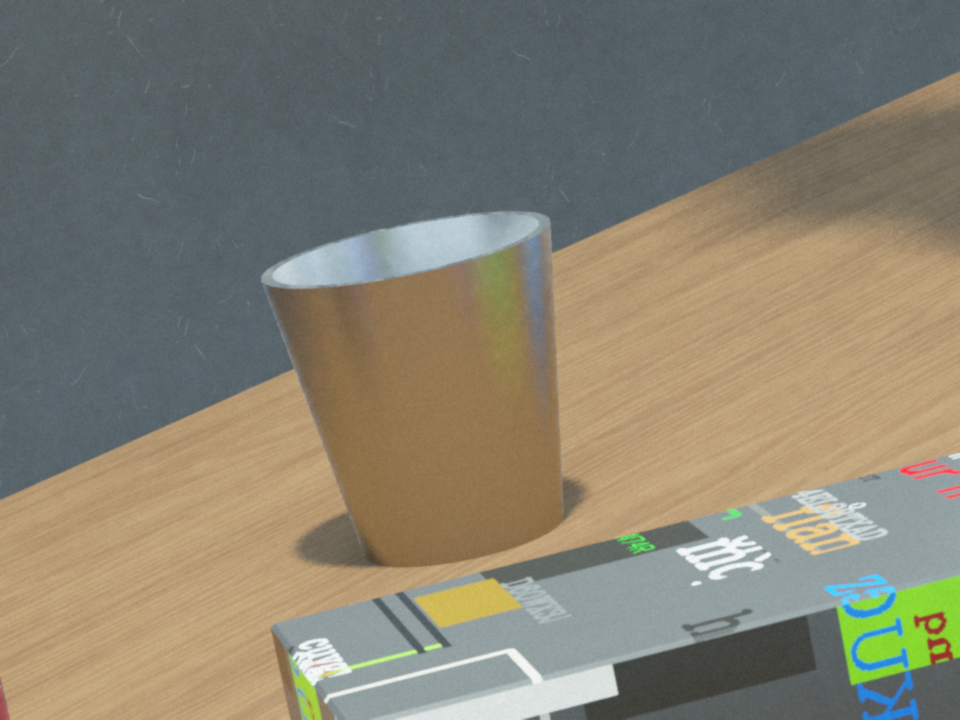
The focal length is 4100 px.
farthest of the cup located at (432, 381) and the spot at (527, 605) ... The cup located at (432, 381).
the spot at (503, 692) camera range ... 649 millimetres.
the spot at (935, 530) depth estimate ... 688 millimetres.
nearer of the spot at (472, 565) and the spot at (549, 631) ... The spot at (549, 631).
viewer distance to the spot at (893, 570) ... 670 millimetres.
